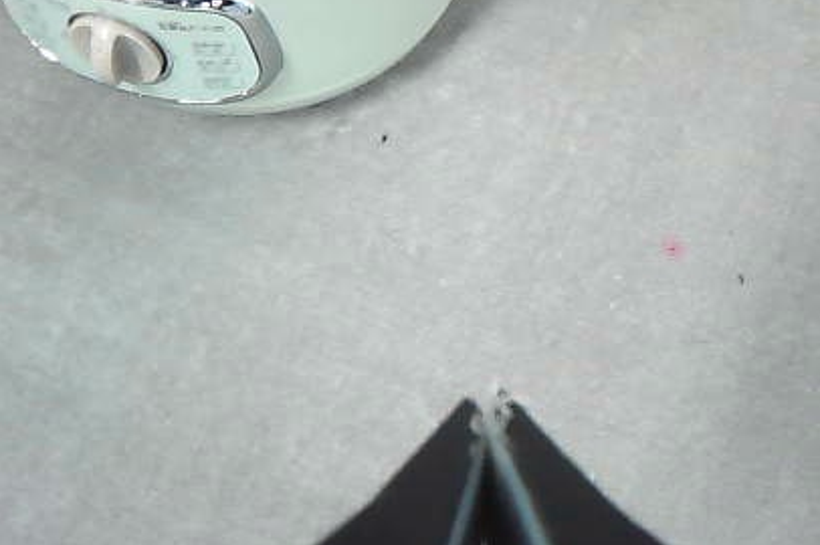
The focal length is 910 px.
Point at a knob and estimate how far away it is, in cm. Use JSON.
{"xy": [120, 53], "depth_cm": 37.9}
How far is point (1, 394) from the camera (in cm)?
41.6
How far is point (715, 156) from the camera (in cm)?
48.8
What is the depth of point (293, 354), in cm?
43.3
